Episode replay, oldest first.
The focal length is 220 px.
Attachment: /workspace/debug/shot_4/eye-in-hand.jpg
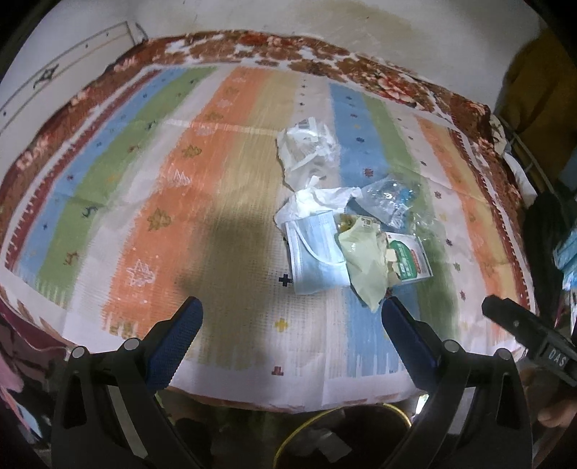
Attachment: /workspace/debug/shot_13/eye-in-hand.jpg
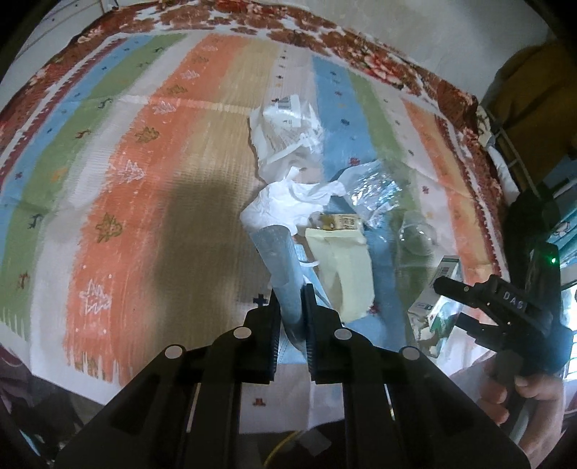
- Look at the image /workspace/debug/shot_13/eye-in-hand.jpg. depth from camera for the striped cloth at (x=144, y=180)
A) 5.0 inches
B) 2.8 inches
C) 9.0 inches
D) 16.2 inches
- C
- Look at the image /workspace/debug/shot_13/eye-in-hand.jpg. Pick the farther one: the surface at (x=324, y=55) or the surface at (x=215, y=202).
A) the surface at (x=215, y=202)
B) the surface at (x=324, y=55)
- B
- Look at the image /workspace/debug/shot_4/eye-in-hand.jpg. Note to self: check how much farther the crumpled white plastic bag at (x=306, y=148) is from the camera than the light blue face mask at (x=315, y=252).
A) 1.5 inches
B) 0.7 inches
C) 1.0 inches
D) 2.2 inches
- D
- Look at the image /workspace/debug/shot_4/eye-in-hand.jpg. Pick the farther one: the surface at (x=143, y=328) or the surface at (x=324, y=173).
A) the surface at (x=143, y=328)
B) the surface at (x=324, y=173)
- B
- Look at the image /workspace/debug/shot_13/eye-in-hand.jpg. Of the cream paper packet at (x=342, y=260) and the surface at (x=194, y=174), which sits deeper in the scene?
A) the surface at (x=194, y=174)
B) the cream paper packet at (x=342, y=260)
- A
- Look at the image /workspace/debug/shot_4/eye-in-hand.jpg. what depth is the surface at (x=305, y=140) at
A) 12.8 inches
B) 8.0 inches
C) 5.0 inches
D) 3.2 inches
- A
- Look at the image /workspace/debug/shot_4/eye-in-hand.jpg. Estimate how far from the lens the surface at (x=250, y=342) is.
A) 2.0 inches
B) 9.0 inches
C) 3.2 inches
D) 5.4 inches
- B
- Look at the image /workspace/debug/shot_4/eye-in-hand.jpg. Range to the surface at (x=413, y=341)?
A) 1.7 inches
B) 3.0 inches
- B
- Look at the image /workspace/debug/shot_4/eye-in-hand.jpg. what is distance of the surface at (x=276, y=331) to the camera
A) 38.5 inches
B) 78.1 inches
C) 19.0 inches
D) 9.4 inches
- D
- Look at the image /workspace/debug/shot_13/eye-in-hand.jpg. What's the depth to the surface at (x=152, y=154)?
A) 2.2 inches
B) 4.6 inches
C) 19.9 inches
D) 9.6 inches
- D
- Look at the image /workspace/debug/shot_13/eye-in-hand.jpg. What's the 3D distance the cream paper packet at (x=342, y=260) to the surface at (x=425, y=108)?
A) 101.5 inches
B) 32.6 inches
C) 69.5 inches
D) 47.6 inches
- B
